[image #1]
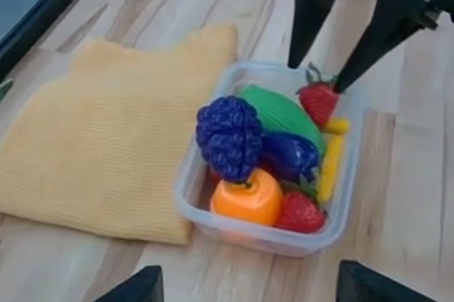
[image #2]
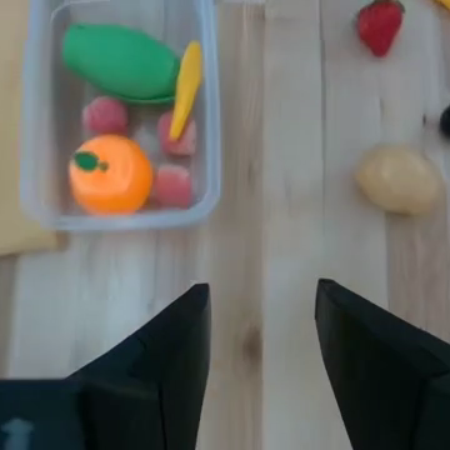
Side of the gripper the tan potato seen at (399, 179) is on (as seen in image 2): right
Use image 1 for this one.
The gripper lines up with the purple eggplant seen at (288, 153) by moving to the right.
